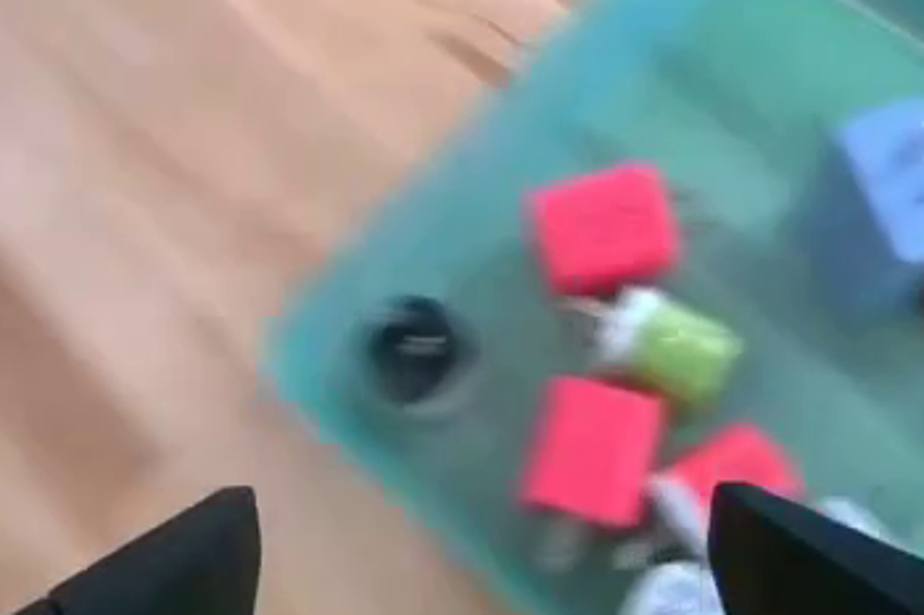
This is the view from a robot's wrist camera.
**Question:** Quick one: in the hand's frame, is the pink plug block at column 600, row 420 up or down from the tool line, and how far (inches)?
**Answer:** For the arm to point straight at the pink plug block at column 600, row 420, its up/down shift in the gripper's own frame is 1.7 in down.

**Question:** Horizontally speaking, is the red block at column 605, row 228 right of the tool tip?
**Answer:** yes

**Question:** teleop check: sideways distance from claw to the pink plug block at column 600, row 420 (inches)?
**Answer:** 1.6 in right to line up with the pink plug block at column 600, row 420.

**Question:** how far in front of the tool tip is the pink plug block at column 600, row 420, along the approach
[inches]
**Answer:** The pink plug block at column 600, row 420 is 5.0 in ahead.

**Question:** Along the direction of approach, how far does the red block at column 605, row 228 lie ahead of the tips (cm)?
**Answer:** Something like 15.4 cm.

